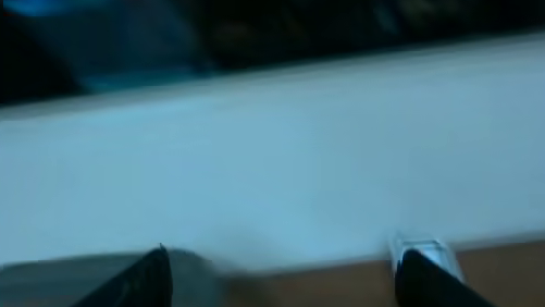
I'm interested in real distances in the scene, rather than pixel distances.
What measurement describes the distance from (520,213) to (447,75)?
34.1cm

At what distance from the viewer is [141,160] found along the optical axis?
0.57m

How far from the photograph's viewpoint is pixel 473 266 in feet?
2.17

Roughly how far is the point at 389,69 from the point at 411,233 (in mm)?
335

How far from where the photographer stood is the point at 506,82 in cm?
51.8

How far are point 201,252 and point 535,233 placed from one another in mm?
651

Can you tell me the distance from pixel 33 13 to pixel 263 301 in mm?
612

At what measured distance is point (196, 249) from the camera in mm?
675

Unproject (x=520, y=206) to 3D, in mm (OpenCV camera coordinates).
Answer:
(463, 99, 642)

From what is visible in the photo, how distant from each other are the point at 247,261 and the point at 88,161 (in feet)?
1.11

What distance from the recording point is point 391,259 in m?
0.71

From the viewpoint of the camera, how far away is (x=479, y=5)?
512 mm

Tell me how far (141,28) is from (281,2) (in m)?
0.21

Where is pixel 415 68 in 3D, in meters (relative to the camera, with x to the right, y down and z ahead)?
(0.208, -0.124, 0.502)

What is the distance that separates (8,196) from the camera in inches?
23.30

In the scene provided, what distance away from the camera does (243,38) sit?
20.92 inches

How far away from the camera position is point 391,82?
516 millimetres

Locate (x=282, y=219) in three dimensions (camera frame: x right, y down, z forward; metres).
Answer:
(0.018, 0.119, 0.648)
